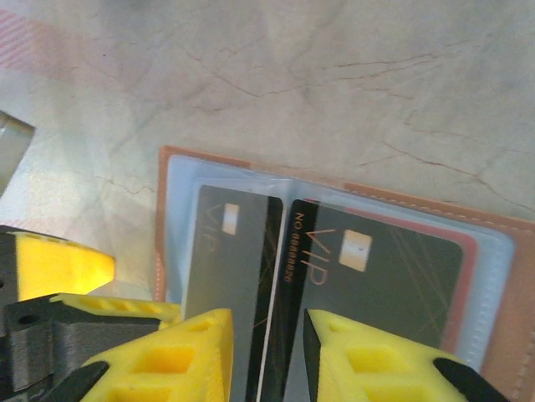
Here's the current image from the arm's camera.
**Up or down in the image to point at the thin credit card near 379,274? Answer in a sentence.**
To face the thin credit card near 379,274 head-on, the arm should shift in its camera frame up.

**How far does the card holder near 507,364 sit from the gripper fingertips? Answer in a sentence.**
The distance from the fingertips to the card holder near 507,364 is 60 mm.

**Which way is the thin credit card near 379,274 from the gripper, left or right? Answer in a sentence.**
To reach the thin credit card near 379,274, the hand has to go right.

**How far must the jaws travel forward to reach the level of the thin credit card near 379,274? Answer in a sentence.**
Looking down the gripper's axis, the fingertips are behind the thin credit card near 379,274 by 9 mm.

